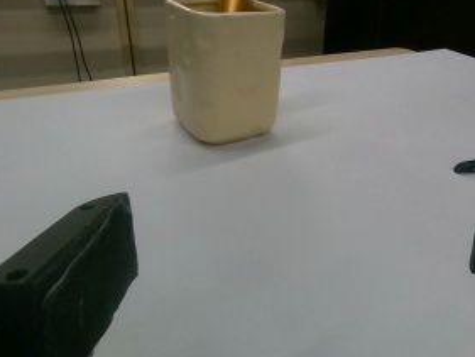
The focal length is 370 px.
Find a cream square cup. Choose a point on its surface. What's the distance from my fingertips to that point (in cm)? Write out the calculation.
Where the fingertips would meet: pixel (301, 203), depth ≈ 11.2 cm
Cream square cup: pixel (223, 43), depth ≈ 27.1 cm
Ahead = object depth − fingertip depth = 27.1 − 11.2 = 15.9 cm
Right of the fingertips ≈ -4.2 cm
Down from the fingertips ≈ -10.9 cm
Total distance = √(ahead² + right² + down²) = √(15.9² + (-4.2)² + (-10.9)²) = 19.7 cm
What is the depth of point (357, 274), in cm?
20.8
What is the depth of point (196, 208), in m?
0.25
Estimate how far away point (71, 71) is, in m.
1.32
